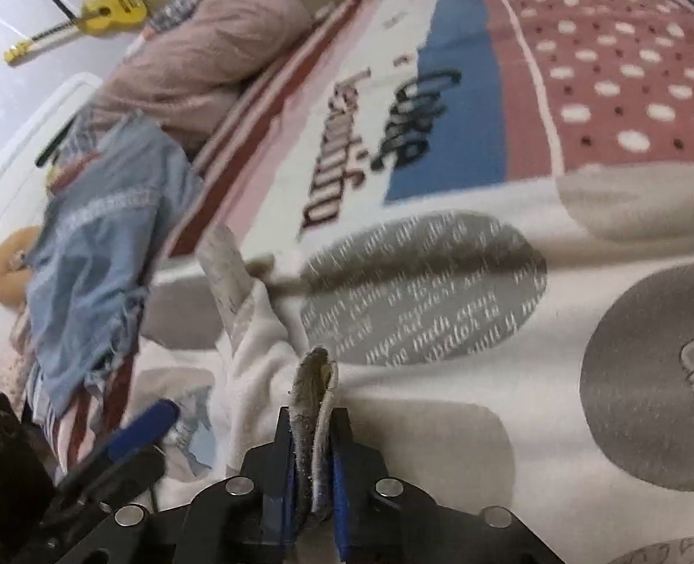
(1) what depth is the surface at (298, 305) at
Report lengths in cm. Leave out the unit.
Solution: 18.8
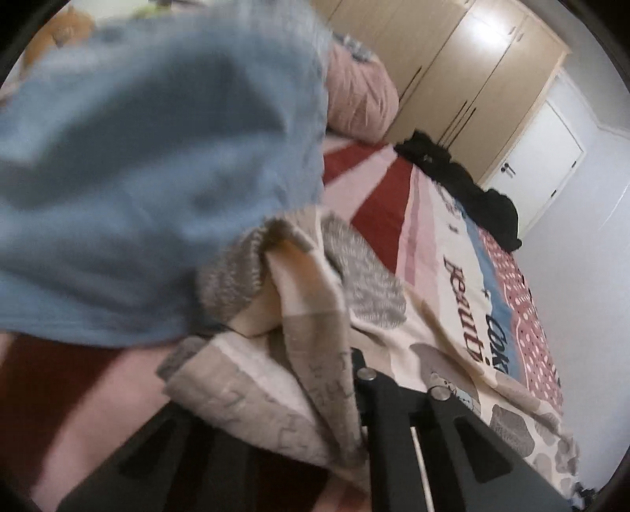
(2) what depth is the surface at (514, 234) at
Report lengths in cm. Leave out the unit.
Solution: 69.2
